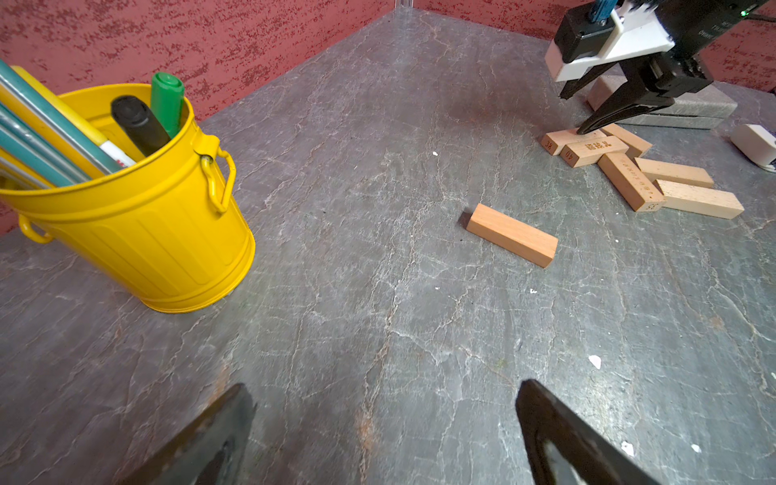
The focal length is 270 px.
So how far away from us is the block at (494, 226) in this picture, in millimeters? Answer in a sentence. The z-distance from the camera to the block at (494, 226) is 251 millimeters.
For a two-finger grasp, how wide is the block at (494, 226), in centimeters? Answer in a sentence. The width across the block at (494, 226) works out to 2.8 centimeters.
